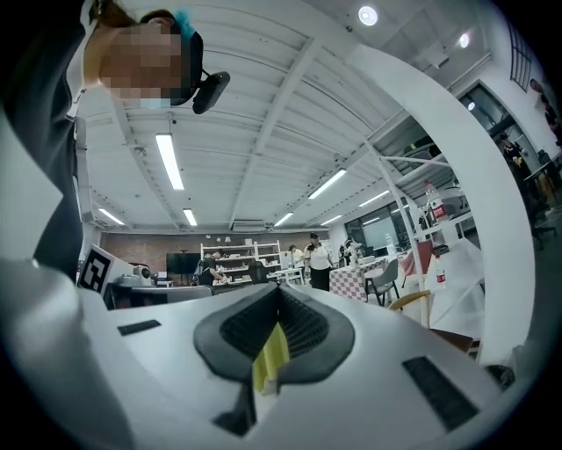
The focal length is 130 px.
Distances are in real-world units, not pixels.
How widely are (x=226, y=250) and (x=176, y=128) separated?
425.3 cm

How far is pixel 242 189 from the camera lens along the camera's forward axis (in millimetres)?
2873

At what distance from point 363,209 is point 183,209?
623.7 cm

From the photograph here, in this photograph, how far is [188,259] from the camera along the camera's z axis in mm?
4038

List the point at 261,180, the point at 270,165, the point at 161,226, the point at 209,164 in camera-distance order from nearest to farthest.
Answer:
the point at 209,164, the point at 270,165, the point at 261,180, the point at 161,226

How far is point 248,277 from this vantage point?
4.633 m

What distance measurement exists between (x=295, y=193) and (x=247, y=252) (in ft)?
9.747

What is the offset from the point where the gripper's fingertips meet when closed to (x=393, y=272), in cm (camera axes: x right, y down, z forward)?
(143.6, 59.3, 122.2)

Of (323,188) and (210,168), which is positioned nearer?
(210,168)

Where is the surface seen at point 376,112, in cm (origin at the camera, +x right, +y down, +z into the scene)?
(155.5, -179.0, 152.1)

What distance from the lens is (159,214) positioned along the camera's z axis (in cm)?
341.5

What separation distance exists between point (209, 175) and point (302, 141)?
1.958 m

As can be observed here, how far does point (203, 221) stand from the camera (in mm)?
4573

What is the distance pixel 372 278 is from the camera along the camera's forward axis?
4.648ft

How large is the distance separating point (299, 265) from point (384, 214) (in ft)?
13.388

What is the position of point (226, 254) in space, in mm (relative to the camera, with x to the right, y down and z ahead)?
(-2088, 1256, 4728)

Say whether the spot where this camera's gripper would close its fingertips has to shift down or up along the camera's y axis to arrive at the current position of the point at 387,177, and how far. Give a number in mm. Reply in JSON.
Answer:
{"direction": "up", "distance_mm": 400}

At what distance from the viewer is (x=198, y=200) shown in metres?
3.255

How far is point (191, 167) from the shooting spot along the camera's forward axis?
216.2 centimetres

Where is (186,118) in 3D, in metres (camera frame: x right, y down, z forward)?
(-1.291, -1.404, 1.302)

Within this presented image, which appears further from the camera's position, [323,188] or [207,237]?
[207,237]

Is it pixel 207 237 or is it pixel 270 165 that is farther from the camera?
pixel 207 237

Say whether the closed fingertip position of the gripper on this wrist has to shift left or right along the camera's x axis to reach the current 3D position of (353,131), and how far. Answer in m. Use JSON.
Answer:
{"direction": "right", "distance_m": 1.293}

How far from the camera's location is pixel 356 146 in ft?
7.490

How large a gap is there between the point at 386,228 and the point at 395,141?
16.454 ft

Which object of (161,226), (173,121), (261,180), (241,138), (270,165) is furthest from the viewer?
(161,226)

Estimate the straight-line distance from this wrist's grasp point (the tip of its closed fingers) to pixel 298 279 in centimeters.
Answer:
472.8
